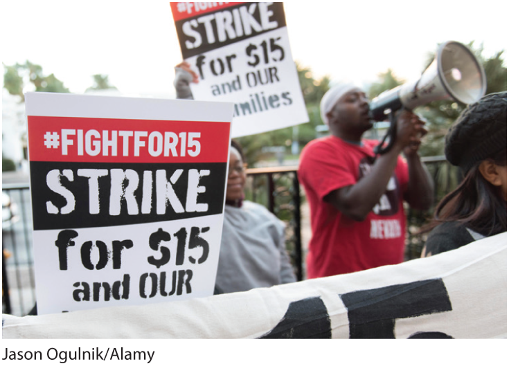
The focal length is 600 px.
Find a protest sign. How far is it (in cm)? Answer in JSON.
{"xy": [125, 198], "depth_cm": 138.2}
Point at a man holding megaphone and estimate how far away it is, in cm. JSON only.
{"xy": [373, 167], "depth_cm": 219.9}
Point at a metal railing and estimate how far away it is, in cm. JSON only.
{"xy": [258, 191], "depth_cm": 350.6}
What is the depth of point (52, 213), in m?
1.349
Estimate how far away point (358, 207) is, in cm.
213.6
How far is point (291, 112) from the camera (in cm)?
217.0
